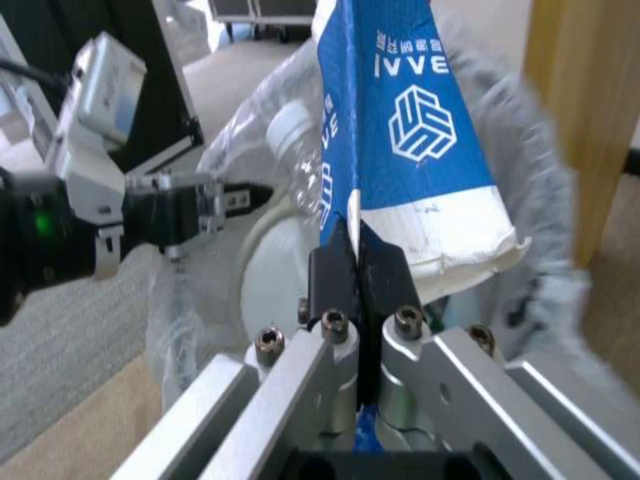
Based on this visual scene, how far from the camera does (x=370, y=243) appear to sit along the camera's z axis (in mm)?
126

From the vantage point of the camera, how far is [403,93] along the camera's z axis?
161 millimetres
